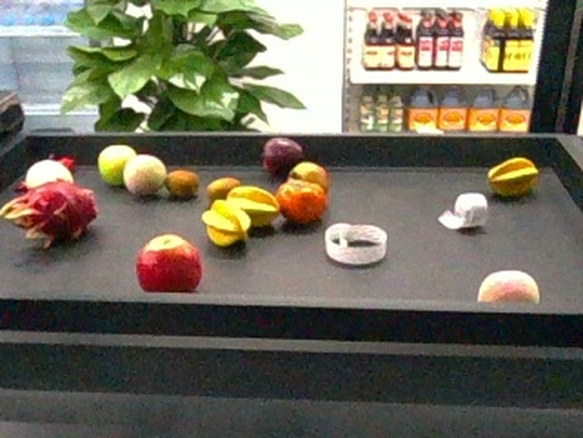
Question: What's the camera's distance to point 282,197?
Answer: 1272 mm.

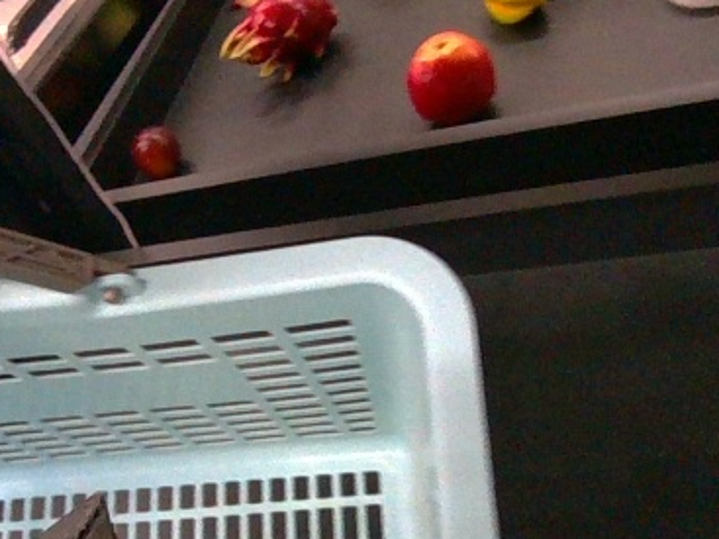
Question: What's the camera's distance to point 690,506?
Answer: 484 mm.

